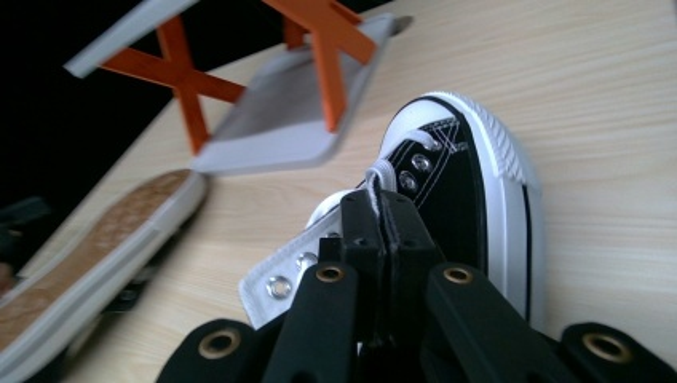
Work out how far the point at (441, 299) is from the camera's viewpoint. Measure in mm. 67
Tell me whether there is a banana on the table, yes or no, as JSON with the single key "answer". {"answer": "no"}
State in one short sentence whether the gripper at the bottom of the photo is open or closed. The gripper is closed.
Would you say the point at (441, 21) or the point at (626, 27) is farther from the camera? point at (441, 21)
Which is the more distant of the point at (259, 120) and the upright shoe at (470, 192)? point at (259, 120)
Tell me how far into the scene the point at (414, 302) sits, measured from the camera. Measure in mm. 79
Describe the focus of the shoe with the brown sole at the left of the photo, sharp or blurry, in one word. Blurry
